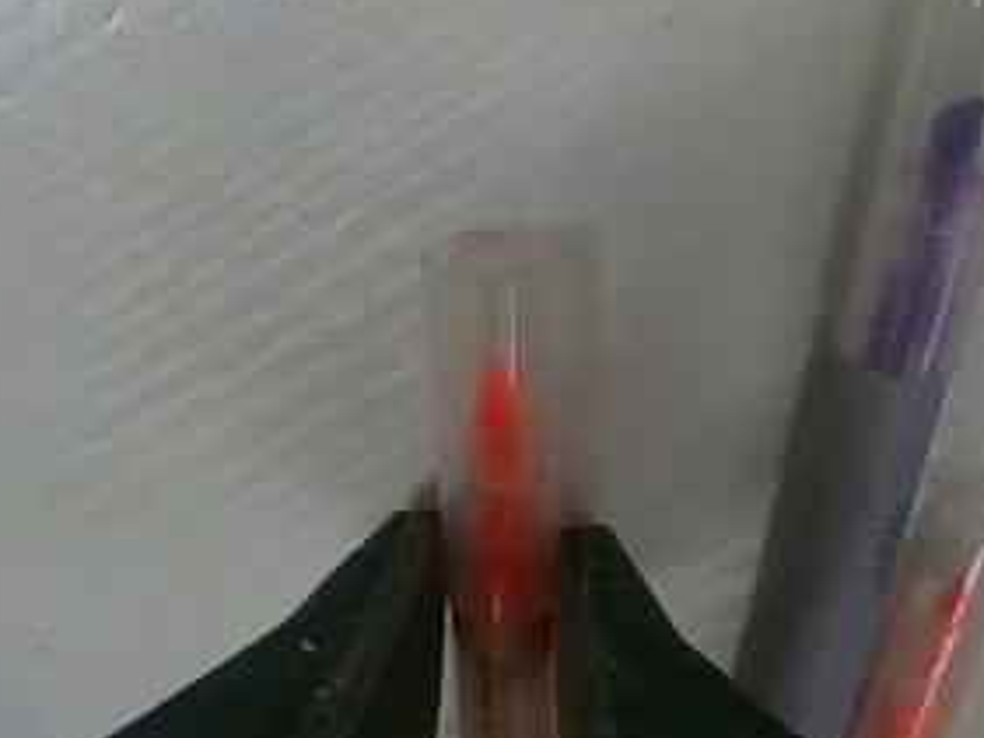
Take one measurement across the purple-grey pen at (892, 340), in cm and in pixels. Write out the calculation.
Physical size ≈ 1.4 cm
Endpoints: (827, 322), (955, 359)
Size in the image = √((955 - 827)² + (359 - 322)²) = 133 px
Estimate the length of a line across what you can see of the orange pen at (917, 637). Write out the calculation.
Physical size ≈ 1.1 cm
Endpoints: (880, 627), (974, 653)
Size in the image = √((974 - 880)² + (653 - 627)²) = 98 px
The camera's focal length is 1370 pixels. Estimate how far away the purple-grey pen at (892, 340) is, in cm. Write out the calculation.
Depth = focal length × physical size / size in the image = 1370 × 1.4 / 133 = 14.4 cm
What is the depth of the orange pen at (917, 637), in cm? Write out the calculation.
Depth = focal length × physical size / size in the image = 1370 × 1.1 / 98 = 15.4 cm
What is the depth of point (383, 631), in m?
0.108
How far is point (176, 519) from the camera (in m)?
0.147
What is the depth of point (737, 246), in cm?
13.4
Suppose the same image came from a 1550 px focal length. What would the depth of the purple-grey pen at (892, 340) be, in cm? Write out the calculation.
Depth = focal length × physical size / size in the image = 1550 × 1.4 / 133 = 16.3 cm
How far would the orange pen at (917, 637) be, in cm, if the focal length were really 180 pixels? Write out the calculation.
Depth = focal length × physical size / size in the image = 180 × 1.1 / 98 = 2.0 cm
